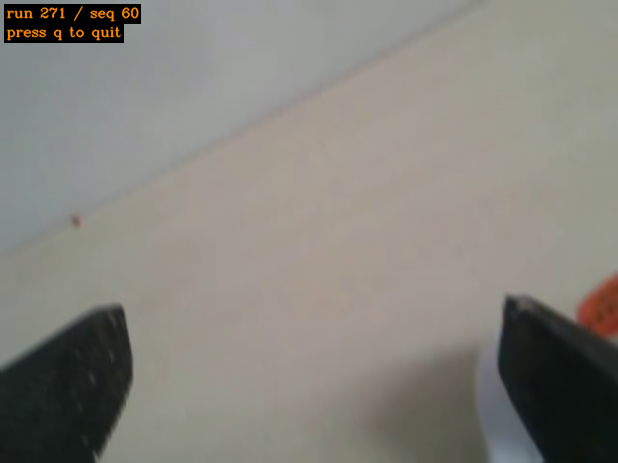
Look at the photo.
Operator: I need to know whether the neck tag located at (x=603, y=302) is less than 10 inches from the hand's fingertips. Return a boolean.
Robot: True
